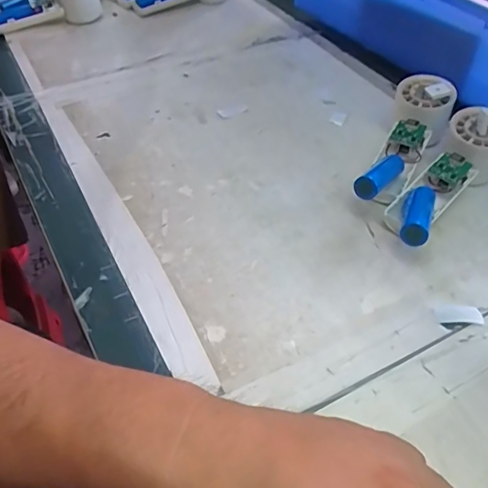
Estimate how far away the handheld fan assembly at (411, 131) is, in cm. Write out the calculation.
Endpoints: (436, 75), (377, 202)
Actual size ≈ 13.3 cm
Size in pixels = √((436 − 377)² + (202 − 75)²) = 140 px
Focal length ≈ 500 px
Depth = focal length × actual size ÷ size in pixels = 500 × 13.3 ÷ 140 = 47.5 cm
